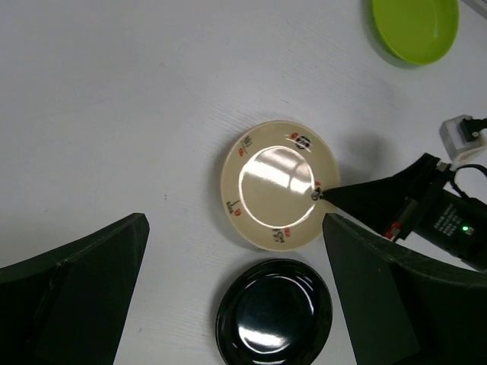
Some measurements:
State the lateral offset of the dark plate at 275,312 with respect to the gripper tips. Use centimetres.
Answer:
Laterally, the dark plate at 275,312 lies away from the gripper tips by 4.1 centimetres to the right.
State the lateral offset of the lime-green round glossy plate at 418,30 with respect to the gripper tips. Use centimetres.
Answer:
Laterally, the lime-green round glossy plate at 418,30 lies away from the gripper tips by 25.5 centimetres to the right.
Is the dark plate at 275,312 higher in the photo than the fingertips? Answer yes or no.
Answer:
No.
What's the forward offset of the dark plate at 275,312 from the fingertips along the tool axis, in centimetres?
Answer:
The forward offset of the dark plate at 275,312 from the gripper's fingertips along the gripper's axis is 2.6 centimetres.
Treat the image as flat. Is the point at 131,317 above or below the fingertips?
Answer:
The point at 131,317 appears below the fingertips in the image.
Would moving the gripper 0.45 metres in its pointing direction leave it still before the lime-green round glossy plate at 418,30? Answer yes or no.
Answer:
No.
